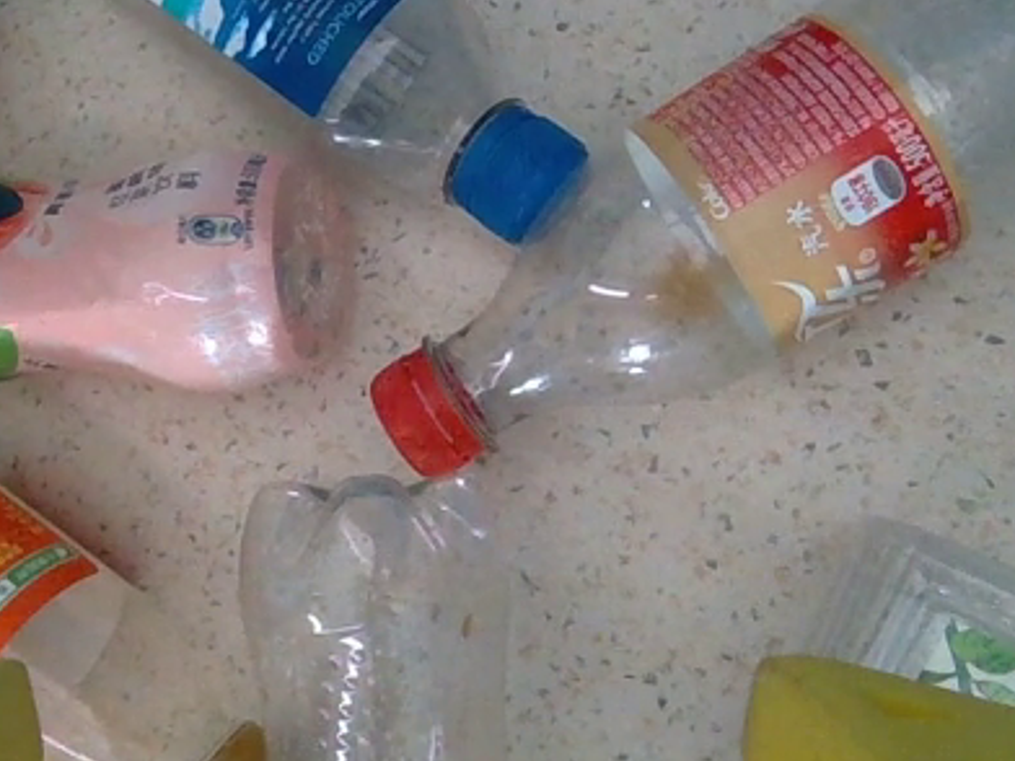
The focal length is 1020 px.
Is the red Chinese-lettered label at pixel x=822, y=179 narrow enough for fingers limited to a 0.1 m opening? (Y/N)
Y
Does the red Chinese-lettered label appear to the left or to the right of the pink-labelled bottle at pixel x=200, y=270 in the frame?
Right
